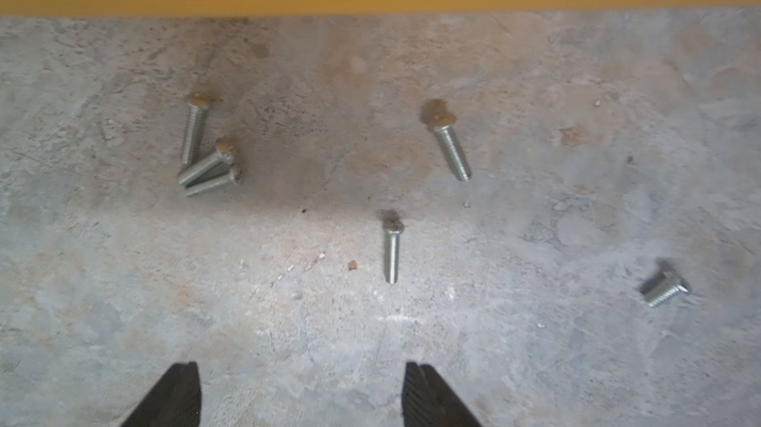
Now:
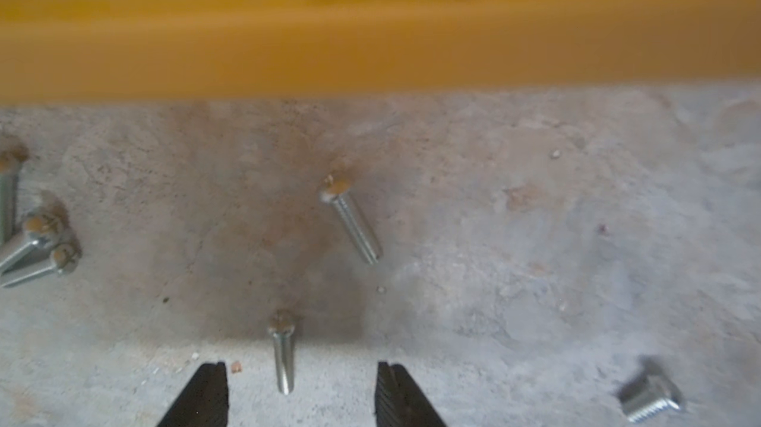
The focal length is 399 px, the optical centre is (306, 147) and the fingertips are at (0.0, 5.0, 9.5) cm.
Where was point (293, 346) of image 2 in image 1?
[397, 249]
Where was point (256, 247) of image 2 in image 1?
[376, 170]
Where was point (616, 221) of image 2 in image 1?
[640, 154]
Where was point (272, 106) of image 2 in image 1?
[397, 65]
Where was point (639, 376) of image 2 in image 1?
[656, 274]
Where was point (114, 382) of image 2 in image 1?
[257, 277]
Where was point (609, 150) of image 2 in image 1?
[635, 101]
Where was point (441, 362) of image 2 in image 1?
[508, 262]
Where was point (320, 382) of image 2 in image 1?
[416, 278]
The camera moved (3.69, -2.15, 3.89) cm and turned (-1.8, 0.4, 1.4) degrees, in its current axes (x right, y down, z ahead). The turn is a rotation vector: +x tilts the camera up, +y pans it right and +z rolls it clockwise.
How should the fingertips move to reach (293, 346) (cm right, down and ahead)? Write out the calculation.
Match in image 1: (397, 249)
Lens distortion: small
With the camera's turn undone = (397, 249) rotated by (1.8, -0.4, -1.4) degrees = (396, 233)
Disparity in y = 233 − 346 = -113 px
Pixels from centre = 233 − 147 = 86 px
Depth = (focal length × move down − pixels from centre × move ahead) ÷ disparity = (399 × (-2.15) − 86 × 3.89) ÷ (-113) = (-857.85 − 334.54) ÷ (-113) = -1192.39 ÷ (-113) = 10.6 cm
Right of the camera ≈ -0.3 cm
Down from the camera ≈ 4.9 cm
From the fingertips = (right, down, depth) − fingertips = (-0.3, 4.9, 10.6) − (0.0, 5.0, 9.5) = (-0.3, -0.1, 1.1) cm
Between the fingers? maybe
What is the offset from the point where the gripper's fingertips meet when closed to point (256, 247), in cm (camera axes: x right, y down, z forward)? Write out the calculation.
Match in image 1: (376, 170)
Lens distortion: small
With the camera's turn undone = (376, 170) rotated by (1.8, -0.4, -1.4) degrees = (373, 156)
Disparity in x = 373 − 256 = 117 px
Pixels from centre = 373 − 306 = 67 px
Depth = (focal length × move right − pixels from centre × move ahead) ÷ disparity = (399 × 3.69 − 67 × 3.89) ÷ 117 = (1472.31 − 260.63) ÷ 117 = 1211.68 ÷ 117 = 10.4 cm
Right of the camera ≈ -1.3 cm
Down from the camera ≈ 2.4 cm
From the fingertips = (right, down, depth) − fingertips = (-1.3, 2.4, 10.4) − (0.0, 5.0, 9.5) = (-1.3, -2.6, 0.9) cm
Between the fingers? no
